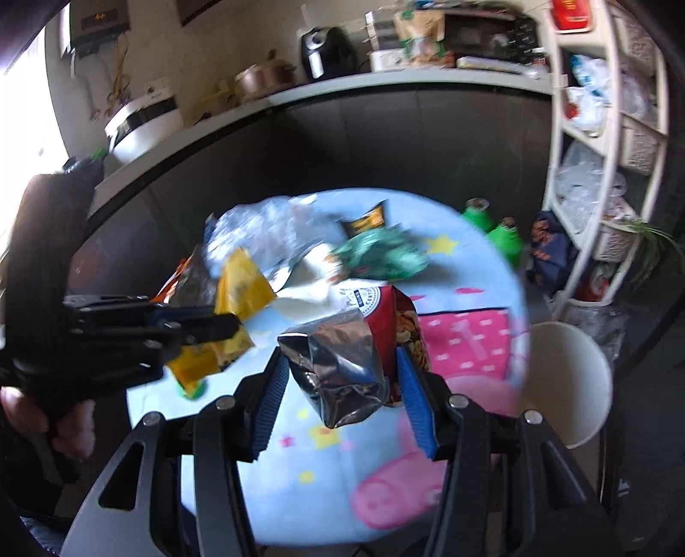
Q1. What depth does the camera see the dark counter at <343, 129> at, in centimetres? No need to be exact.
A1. 95 centimetres

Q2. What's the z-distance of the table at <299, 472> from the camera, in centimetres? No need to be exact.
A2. 18 centimetres

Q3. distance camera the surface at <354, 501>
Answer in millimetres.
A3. 151 millimetres

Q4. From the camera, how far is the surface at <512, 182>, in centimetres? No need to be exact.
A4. 88 centimetres

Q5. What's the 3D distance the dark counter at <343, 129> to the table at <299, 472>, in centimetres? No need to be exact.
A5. 111 centimetres

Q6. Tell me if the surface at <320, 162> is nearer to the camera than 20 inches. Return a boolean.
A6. False

